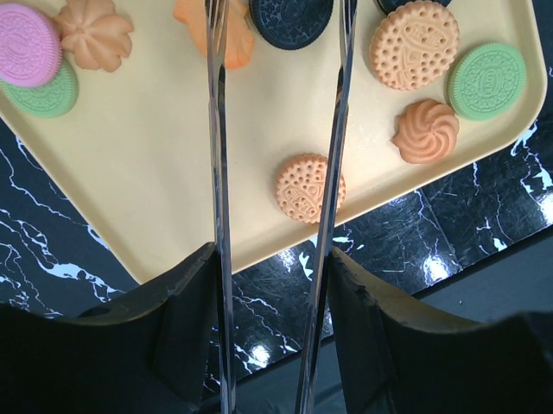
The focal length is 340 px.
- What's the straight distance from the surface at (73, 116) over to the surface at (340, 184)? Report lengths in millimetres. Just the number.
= 182
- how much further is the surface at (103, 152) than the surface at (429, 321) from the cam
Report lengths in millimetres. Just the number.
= 160
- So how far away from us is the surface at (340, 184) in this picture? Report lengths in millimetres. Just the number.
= 225
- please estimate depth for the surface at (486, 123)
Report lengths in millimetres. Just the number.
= 220
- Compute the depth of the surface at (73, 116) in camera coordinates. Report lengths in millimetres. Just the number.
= 220
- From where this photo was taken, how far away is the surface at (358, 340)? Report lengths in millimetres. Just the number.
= 92
